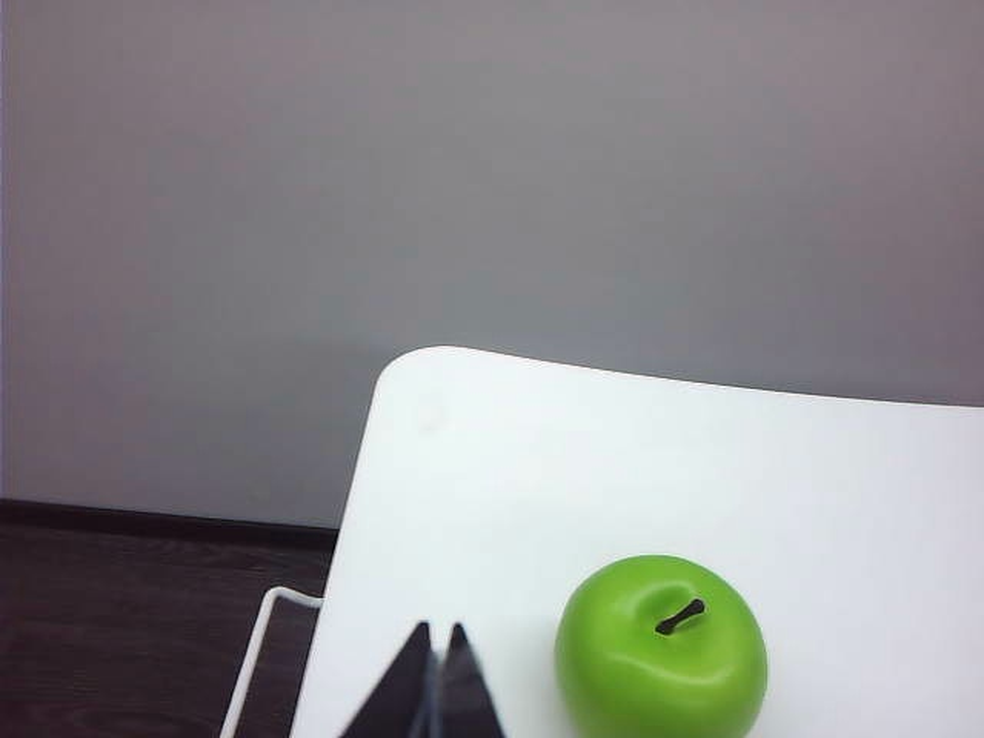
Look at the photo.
In a straight line, how far is the apple from the fingertips? I need it in millimeters.
Estimated at 179 millimeters.

